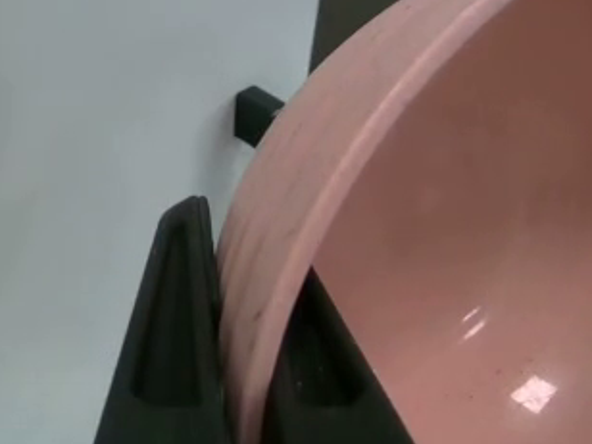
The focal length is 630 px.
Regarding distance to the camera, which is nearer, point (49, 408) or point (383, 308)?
point (383, 308)

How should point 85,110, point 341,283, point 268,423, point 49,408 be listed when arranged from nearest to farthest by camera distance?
point 268,423, point 341,283, point 85,110, point 49,408

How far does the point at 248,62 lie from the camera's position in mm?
254

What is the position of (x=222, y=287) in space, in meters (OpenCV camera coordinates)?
(-0.011, 0.010, 0.093)

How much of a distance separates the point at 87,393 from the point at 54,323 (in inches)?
2.14

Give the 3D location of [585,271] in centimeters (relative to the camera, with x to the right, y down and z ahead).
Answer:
(7.2, 1.3, 17.6)

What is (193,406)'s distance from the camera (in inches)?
2.88

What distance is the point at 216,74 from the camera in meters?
0.242

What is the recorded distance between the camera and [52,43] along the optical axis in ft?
0.580

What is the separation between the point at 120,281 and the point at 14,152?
0.086 metres

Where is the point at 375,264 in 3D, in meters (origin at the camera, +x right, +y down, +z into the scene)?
(0.018, 0.010, 0.157)

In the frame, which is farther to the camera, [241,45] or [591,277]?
[241,45]

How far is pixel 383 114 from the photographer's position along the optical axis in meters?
0.079

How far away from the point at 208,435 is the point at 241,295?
0.81 inches

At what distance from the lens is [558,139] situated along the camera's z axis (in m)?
0.160

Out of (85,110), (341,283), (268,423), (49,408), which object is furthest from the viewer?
(49,408)

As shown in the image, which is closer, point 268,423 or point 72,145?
point 268,423

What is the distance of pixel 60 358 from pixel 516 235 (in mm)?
176

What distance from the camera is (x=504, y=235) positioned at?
0.561 ft

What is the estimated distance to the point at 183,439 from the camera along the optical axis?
69 millimetres

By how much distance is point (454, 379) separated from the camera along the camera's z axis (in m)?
0.173

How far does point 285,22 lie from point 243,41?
2.5 centimetres

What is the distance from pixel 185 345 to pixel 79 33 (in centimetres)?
13.3
